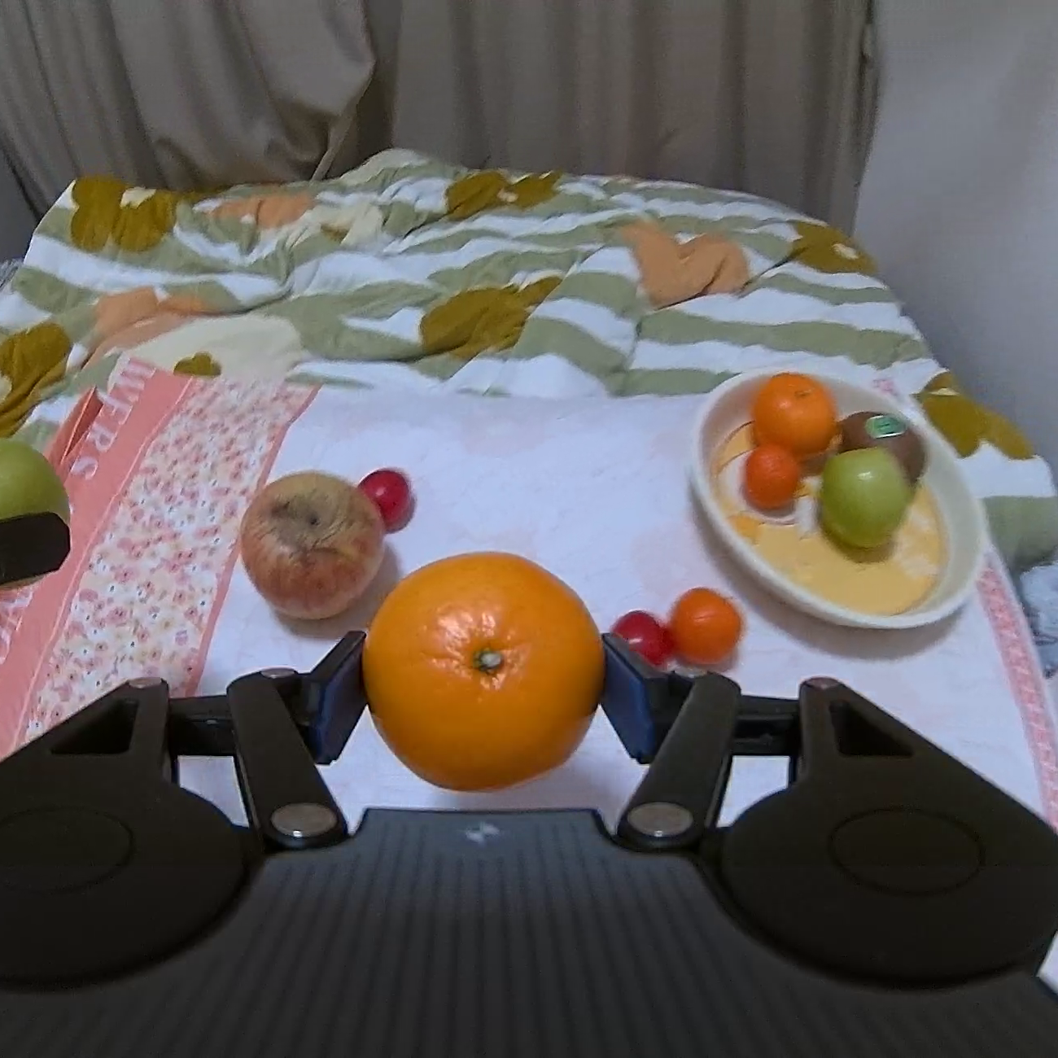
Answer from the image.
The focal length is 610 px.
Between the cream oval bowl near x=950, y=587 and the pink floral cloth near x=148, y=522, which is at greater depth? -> The pink floral cloth is further.
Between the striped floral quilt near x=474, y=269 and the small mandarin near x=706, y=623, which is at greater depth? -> The striped floral quilt is further.
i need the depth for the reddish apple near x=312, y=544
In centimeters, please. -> Somewhere near 26.5 centimeters.
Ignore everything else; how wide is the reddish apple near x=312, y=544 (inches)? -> Best guess: 2.7 inches.
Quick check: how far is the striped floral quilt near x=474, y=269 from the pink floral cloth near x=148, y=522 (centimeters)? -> Estimated: 67.0 centimeters.
